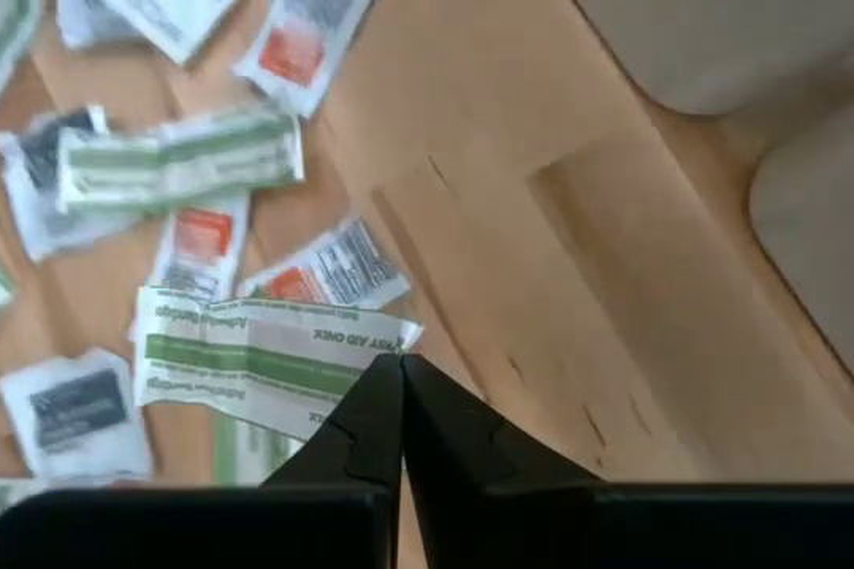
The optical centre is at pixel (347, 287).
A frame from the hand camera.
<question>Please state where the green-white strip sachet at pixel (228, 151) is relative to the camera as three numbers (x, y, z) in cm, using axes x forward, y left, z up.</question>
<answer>(17.9, 4.5, 4.7)</answer>
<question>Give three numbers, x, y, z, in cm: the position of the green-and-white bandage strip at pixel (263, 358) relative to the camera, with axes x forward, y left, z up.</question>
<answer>(17.5, 3.2, -2.5)</answer>
